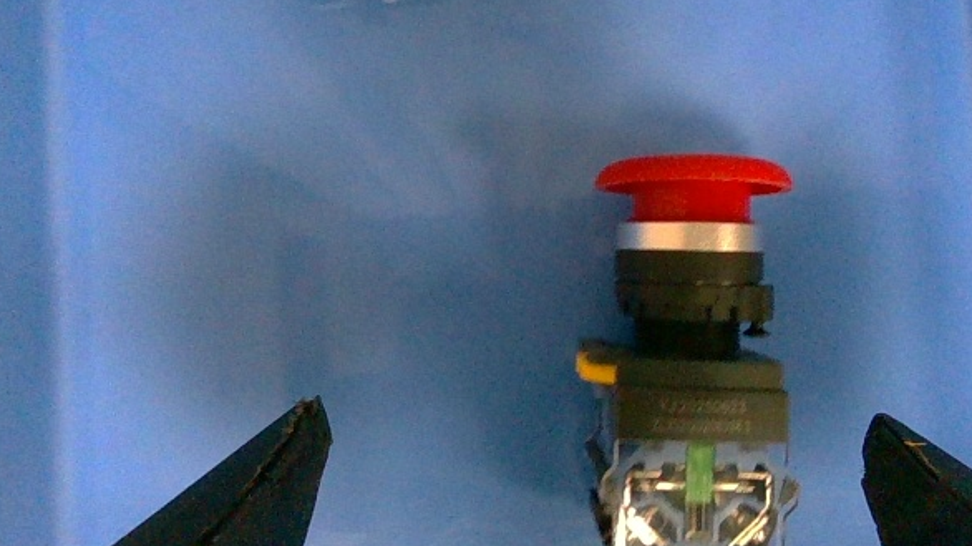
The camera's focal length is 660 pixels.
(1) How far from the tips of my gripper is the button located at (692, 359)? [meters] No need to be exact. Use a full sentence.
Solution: The separation between the fingertips and the button located at (692, 359) measures 0.03 m.
